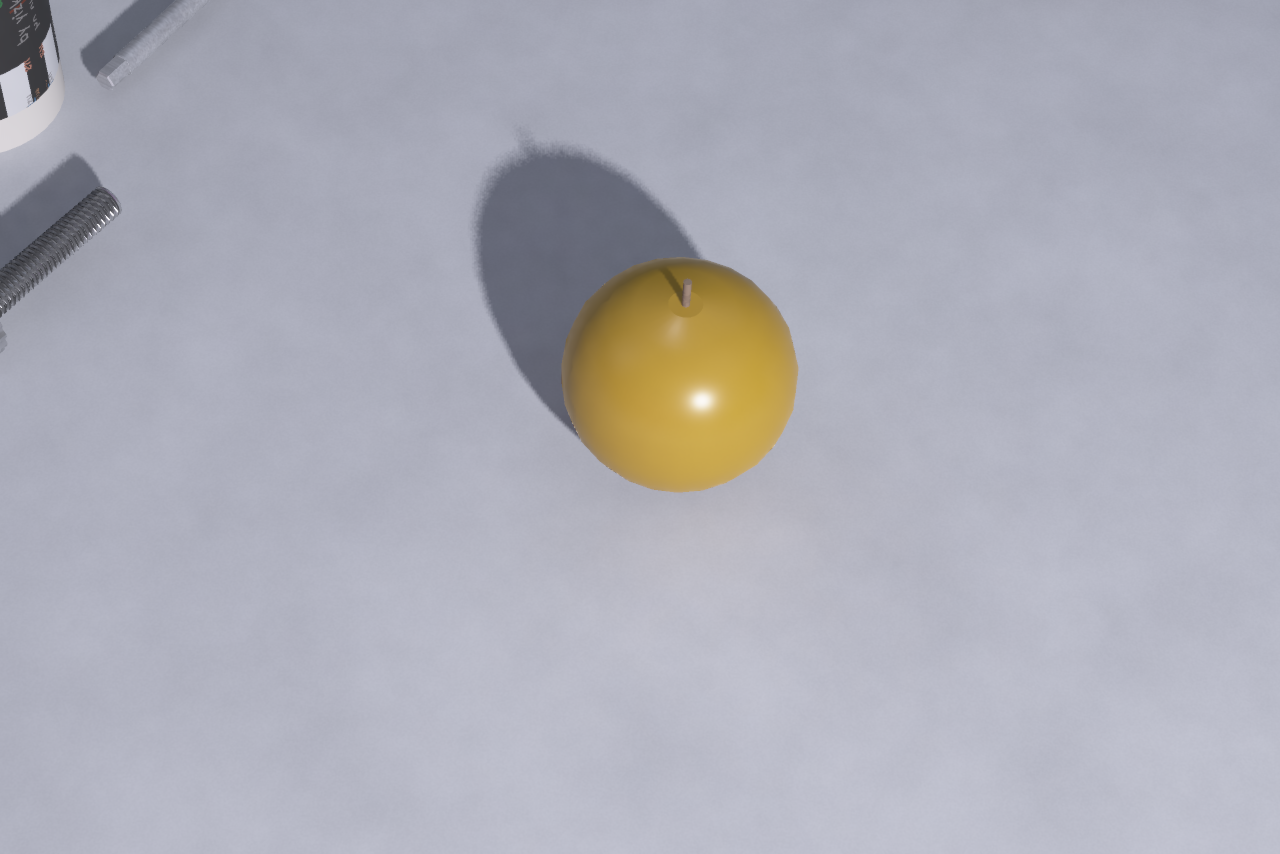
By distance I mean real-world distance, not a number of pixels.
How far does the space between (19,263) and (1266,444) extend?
0.408 metres

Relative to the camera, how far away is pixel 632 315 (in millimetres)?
744

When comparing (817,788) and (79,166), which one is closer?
(817,788)

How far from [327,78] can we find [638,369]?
0.217 m

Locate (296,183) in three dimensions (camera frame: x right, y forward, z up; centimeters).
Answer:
(-11.8, 85.9, 8.4)

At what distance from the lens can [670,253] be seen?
33.32 inches

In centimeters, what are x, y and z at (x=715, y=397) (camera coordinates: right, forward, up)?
(2.2, 73.7, 0.9)

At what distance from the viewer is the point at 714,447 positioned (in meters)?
0.744

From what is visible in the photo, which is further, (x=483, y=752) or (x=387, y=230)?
(x=387, y=230)

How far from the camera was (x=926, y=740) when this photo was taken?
0.734 metres

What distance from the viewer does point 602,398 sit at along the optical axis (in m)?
0.745

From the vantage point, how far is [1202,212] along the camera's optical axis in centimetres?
86.8

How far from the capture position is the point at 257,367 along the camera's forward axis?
80.9cm

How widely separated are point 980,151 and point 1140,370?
0.108 metres

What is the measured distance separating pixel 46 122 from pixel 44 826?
27.6 cm

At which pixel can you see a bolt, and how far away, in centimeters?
(55, 248), 81.3 centimeters

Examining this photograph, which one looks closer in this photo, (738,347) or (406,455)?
(738,347)

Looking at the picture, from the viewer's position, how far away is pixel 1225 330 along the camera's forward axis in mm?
836
